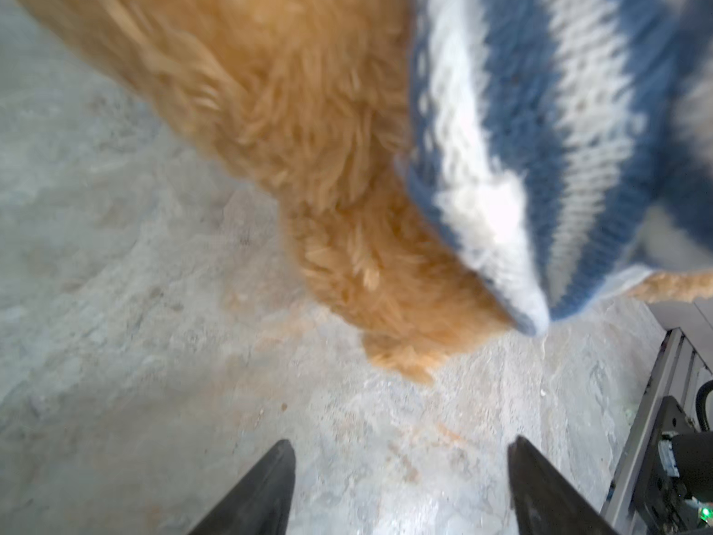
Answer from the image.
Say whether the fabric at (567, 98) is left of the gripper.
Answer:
No.
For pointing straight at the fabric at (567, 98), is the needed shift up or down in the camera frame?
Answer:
That's a move up.
